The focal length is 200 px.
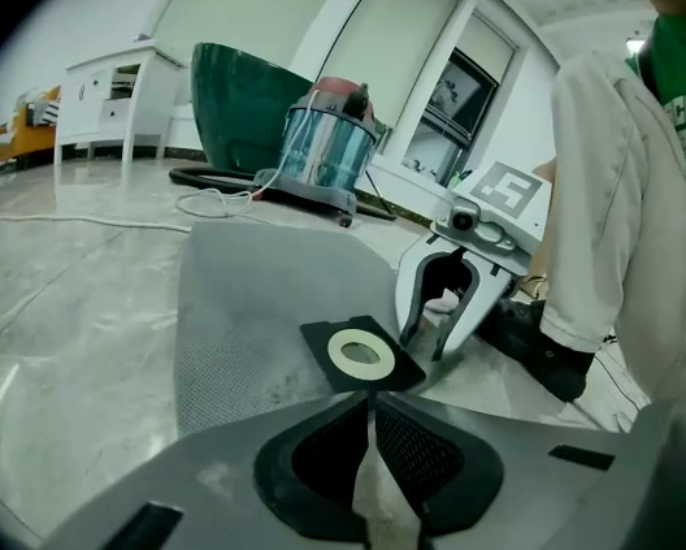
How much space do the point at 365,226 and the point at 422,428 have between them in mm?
728

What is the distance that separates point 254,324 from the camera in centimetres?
18.1

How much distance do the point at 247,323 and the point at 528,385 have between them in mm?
384

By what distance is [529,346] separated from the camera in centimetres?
21.9

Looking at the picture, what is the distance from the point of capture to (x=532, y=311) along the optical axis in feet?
0.749

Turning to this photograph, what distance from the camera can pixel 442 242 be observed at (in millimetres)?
179

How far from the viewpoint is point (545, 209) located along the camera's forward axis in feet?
0.372

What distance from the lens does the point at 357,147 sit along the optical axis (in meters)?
0.584

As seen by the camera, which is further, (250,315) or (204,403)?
(250,315)

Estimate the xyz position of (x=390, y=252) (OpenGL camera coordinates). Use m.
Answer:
(0.129, 0.062, -0.529)

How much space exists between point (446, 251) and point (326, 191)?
516mm

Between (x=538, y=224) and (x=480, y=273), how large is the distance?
0.220 ft

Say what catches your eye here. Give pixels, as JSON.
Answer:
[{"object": "white cabinet", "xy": [109, 89]}, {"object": "ring", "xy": [361, 351]}]

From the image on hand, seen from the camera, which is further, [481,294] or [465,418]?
[481,294]

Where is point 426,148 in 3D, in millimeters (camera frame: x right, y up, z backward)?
(821, 1335, -1766)

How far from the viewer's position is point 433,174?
1810 mm

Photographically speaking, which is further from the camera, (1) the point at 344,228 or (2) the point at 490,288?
(1) the point at 344,228

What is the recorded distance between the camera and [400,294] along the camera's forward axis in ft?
0.556
